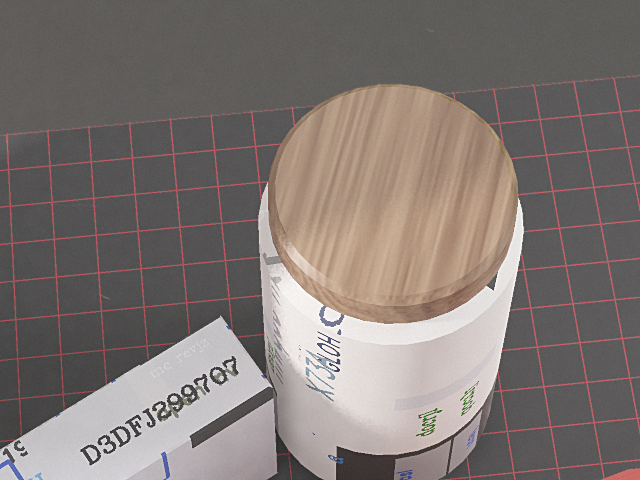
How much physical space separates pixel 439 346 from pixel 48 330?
17.6cm

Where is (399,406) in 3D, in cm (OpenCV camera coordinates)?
(2.2, 4.7, 58.9)

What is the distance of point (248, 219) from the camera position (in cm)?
70.4

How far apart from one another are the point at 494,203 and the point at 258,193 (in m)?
0.175

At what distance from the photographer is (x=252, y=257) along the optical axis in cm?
69.7

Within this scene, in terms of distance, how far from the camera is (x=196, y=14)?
1.514 metres

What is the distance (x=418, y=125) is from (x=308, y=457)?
13.7cm

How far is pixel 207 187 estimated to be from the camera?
70.9 cm

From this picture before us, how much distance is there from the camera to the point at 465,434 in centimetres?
63.6

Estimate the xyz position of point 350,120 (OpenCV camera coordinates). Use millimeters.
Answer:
(8, -32, 557)

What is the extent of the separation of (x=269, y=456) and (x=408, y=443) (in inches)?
2.01

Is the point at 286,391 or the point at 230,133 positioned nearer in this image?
the point at 286,391

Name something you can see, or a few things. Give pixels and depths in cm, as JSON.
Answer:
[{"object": "jar", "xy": [387, 282], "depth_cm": 53.6}]

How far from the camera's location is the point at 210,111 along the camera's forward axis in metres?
1.478

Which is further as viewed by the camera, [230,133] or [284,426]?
[230,133]

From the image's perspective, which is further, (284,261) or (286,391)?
(286,391)

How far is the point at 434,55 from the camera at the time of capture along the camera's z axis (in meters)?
1.499

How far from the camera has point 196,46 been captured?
1.502 m
